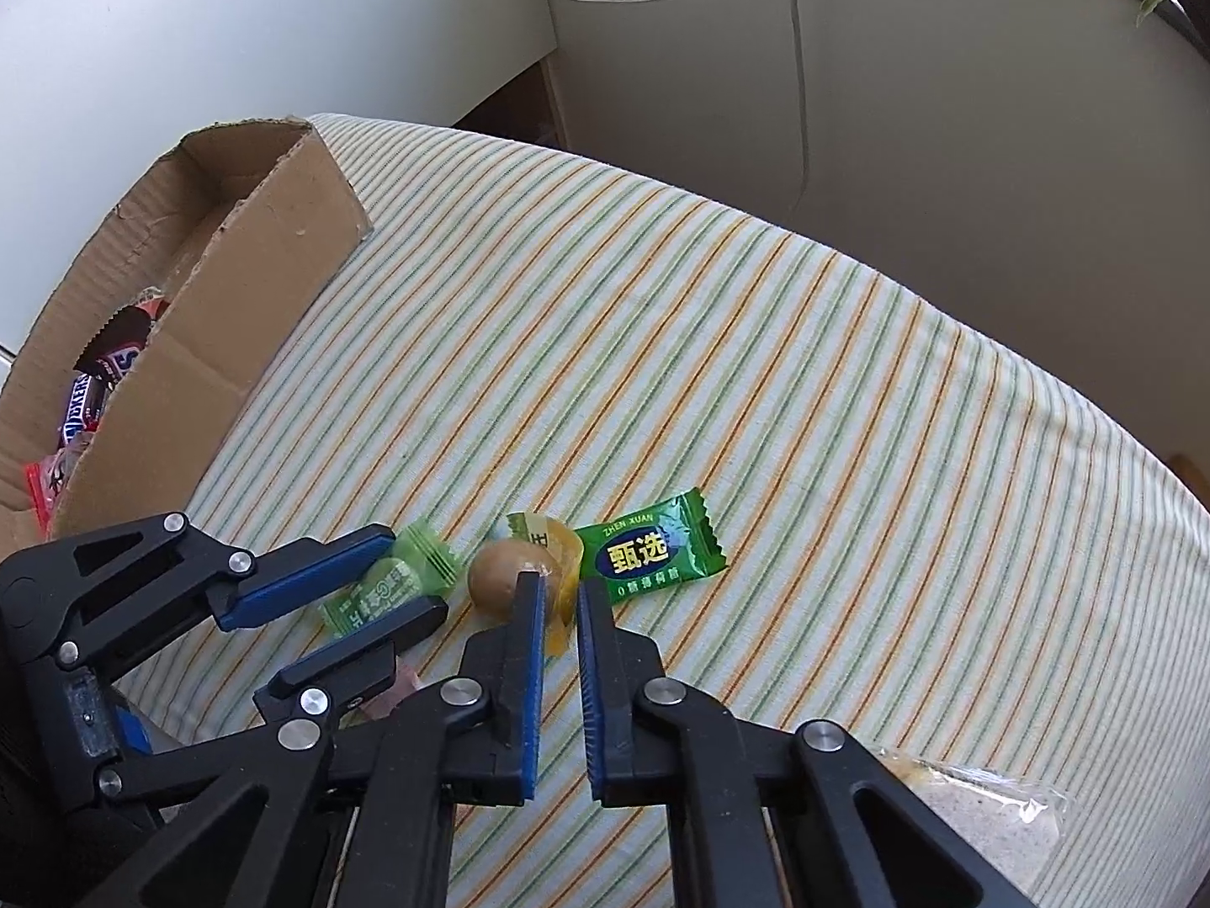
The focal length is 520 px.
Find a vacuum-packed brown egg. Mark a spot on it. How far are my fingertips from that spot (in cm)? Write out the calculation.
Where the fingertips would meet: pixel (557, 602), depth ≈ 12.9 cm
Vacuum-packed brown egg: pixel (492, 575), depth ≈ 12.9 cm
Ahead = object depth − fingertip depth = 12.9 − 12.9 = 0.0 cm
Right of the fingertips ≈ -1.6 cm
Down from the fingertips ≈ -0.7 cm
Straight-line distance = √(ahead² + right² + down²) = √(0.0² + (-1.6)² + (-0.7)²) = 1.7 cm
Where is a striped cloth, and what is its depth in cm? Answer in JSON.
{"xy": [964, 571], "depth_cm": 11.7}
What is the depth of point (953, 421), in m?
0.132
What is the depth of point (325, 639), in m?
0.149
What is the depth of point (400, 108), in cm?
38.3
